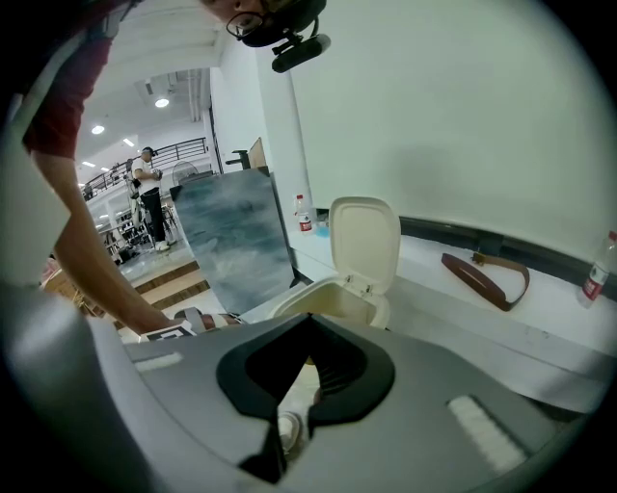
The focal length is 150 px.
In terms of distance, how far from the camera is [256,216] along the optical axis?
0.759 meters

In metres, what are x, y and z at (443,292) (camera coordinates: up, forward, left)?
(-0.128, 0.284, -0.338)

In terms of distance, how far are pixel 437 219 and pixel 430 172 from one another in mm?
159

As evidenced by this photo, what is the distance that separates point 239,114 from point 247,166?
57.6 cm

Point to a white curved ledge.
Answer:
(540, 328)

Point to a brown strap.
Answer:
[487, 278]

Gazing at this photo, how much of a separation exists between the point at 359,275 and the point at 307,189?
0.676m

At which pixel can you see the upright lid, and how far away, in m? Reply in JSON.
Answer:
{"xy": [366, 236], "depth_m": 0.309}

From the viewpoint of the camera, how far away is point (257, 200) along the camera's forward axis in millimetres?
740

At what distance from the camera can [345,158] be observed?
602 millimetres

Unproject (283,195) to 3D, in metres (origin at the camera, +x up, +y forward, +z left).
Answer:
(0.267, 0.810, 0.157)

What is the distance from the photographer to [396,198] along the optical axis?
502 millimetres

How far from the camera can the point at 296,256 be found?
968mm

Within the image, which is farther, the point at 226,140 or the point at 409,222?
the point at 226,140

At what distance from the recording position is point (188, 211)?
0.554 meters

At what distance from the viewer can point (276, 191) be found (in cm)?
79.7

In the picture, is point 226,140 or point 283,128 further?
point 226,140

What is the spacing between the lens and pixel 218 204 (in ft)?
2.057

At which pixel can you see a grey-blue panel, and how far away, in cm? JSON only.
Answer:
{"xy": [232, 232], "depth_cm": 70.3}

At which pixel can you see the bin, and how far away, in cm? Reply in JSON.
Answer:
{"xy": [337, 301], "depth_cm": 44.0}

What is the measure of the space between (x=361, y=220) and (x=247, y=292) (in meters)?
0.826
